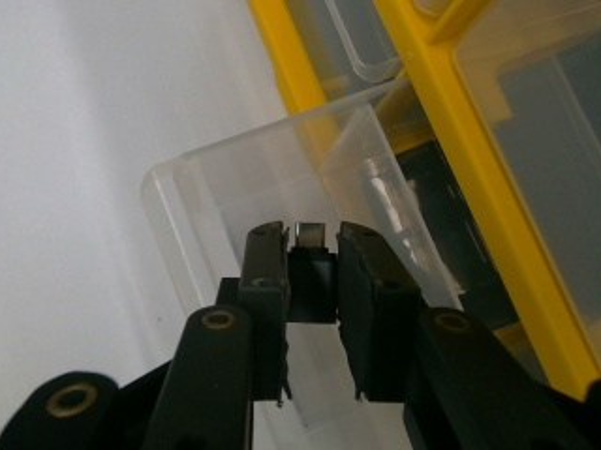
<question>Is it the case that point [66, 302] is closer to the camera than the open drawer at [201, 186]?</question>
<answer>No.</answer>
<question>I need the actual distance from the open drawer at [201, 186] to point [102, 47], not the on-screen one.</question>
<answer>16.1 centimeters.</answer>
<question>Am I right that point [504, 119] is closer to the camera than point [53, 323], or not?</question>
<answer>Yes.</answer>
<question>From where the camera is, is point [515, 109] the more distant one compared to point [102, 47]?</question>
<answer>No.</answer>
